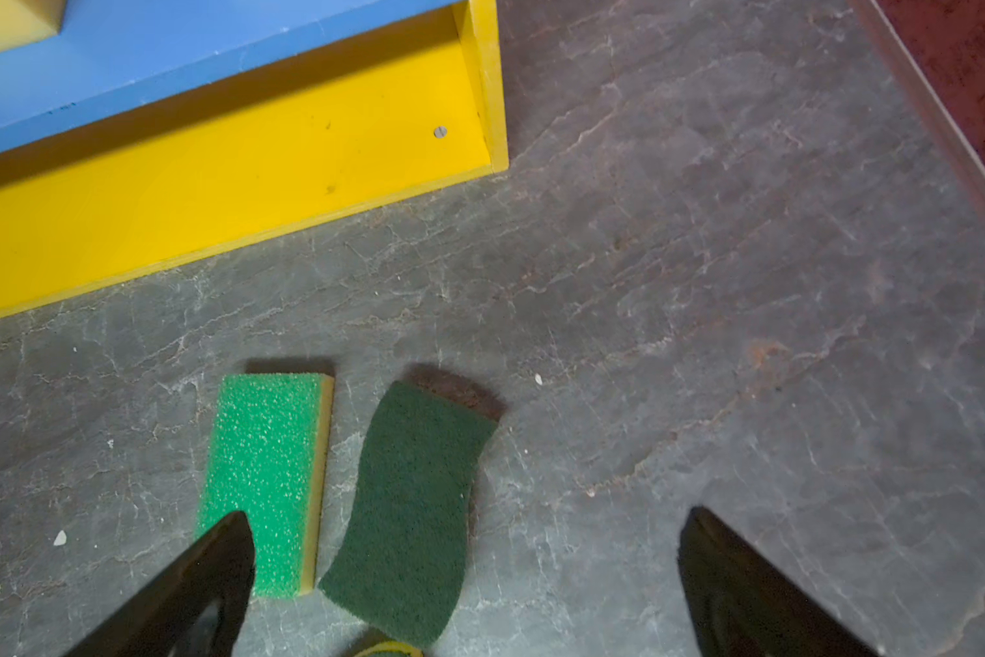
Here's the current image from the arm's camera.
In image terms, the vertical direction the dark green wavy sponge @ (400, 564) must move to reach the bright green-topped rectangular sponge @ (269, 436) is up.
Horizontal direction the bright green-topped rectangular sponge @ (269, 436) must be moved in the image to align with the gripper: right.
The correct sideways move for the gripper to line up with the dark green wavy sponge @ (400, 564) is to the left.
